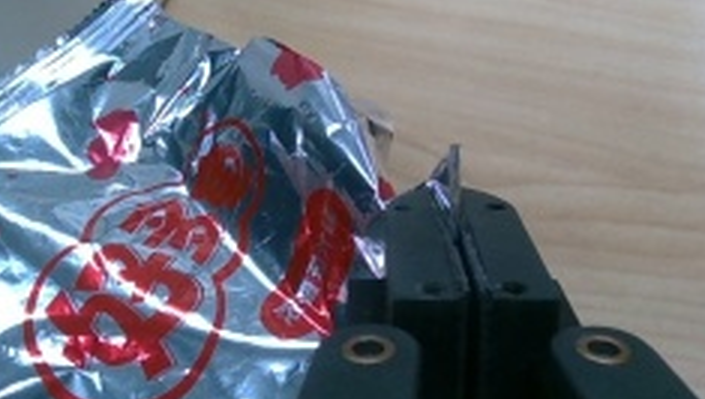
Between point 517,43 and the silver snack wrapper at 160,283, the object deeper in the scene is point 517,43.
